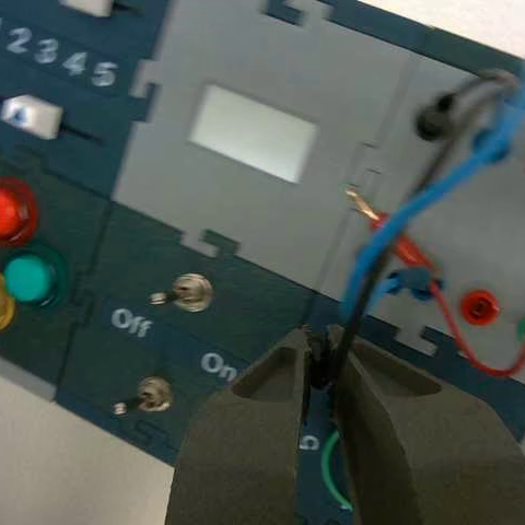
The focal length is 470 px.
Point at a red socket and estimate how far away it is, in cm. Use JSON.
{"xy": [479, 305], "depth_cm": 18.0}
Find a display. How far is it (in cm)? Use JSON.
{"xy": [255, 133], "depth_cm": 19.0}
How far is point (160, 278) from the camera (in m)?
0.208
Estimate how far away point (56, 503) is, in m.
0.352
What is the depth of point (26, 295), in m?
0.215
